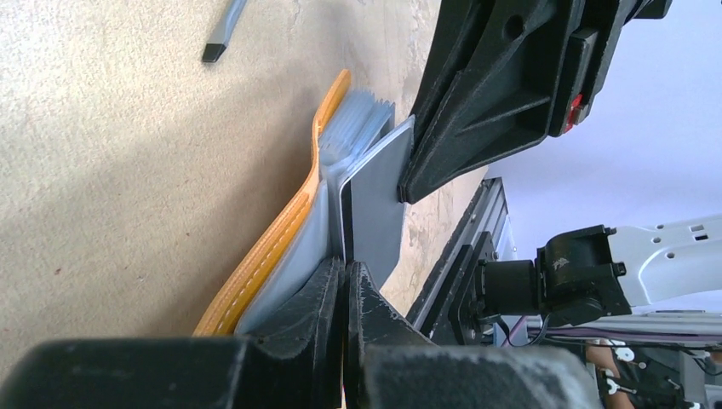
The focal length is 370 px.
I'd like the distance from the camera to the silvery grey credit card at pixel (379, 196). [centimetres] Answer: 15.7 centimetres
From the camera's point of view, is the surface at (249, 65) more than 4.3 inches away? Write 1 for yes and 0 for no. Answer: 1
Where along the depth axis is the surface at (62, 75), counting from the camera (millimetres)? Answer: 106 millimetres
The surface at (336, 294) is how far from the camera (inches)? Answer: 4.3 inches
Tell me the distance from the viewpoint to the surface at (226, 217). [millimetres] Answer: 150 millimetres
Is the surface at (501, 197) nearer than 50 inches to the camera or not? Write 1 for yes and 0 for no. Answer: 1
